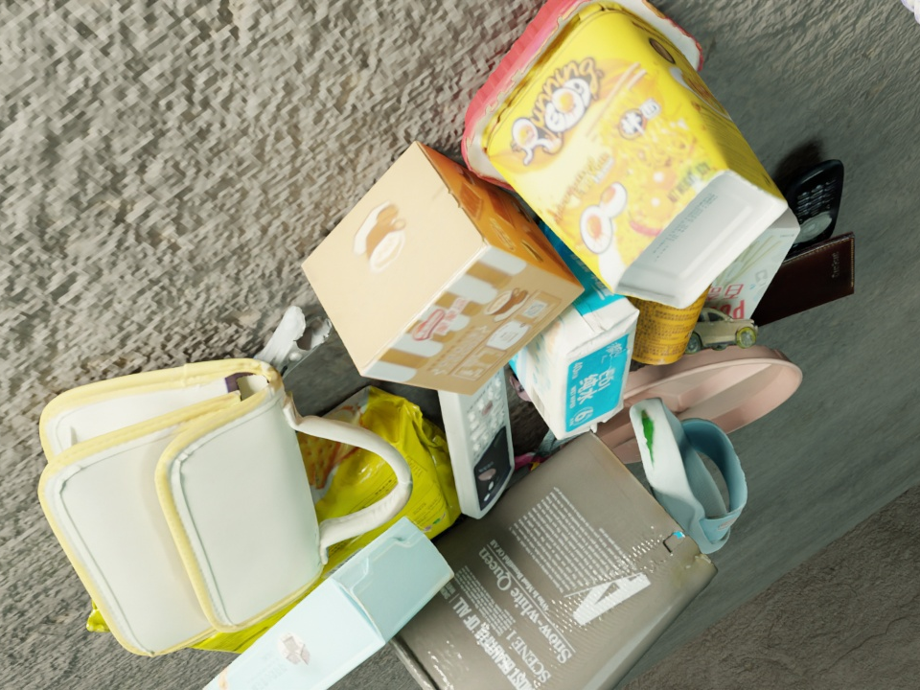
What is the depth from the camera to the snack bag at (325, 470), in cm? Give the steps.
Edges: (102, 632), (415, 404)
Real size across the view ≈ 27.4 cm
Size in pixels = sqrt((415 - 102)^2 + (632 - 404)^2) = 387 px
Focal length ≈ 880 px
Depth = focal length * real size / size in pixels = 880 * 27.4 / 387 = 62.3 cm
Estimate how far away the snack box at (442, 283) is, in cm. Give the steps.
Edges: (350, 356), (515, 199)
Real size across the view ≈ 12.0 cm
Size in pixels = sqrt((515 - 350)^2 + (356 - 199)^2) = 228 px
Depth = focal length * real size / size in pixels = 880 * 12.0 / 228 = 46.3 cm
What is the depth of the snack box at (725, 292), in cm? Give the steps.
Edges: (637, 326), (798, 233)
Real size across the view ≈ 14.5 cm
Size in pixels = sqrt((798 - 637)^2 + (326 - 233)^2) = 186 px
Depth = focal length * real size / size in pixels = 880 * 14.5 / 186 = 68.6 cm
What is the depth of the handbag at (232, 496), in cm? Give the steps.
Edges: (39, 489), (412, 489)
Real size across the view ≈ 20.5 cm
Size in pixels = 412 - 39 = 373 px
Depth = focal length * real size / size in pixels = 880 * 20.5 / 373 = 48.4 cm
